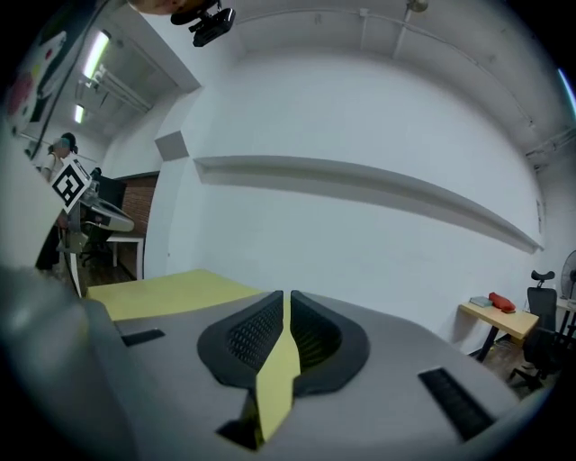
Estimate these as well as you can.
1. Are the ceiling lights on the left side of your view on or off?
They are on.
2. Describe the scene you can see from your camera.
A grey surface with a yellow area at its far left fills the lower part of the view, in front of a tall, plain white wall. To the right are a wooden-topped desk with a red item on it, a black office chair and part of a fan. To the left, a person stands in the background near a black-and-white square marker, under bright ceiling lights.
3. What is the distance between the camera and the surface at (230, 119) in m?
Approximately 0.780 m
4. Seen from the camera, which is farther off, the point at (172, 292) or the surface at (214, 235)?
The surface at (214, 235)
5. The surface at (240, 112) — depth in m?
Approximately 0.770 m
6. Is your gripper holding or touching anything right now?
The black gripper fingers appear to be closed around or against a narrow yellow strip.
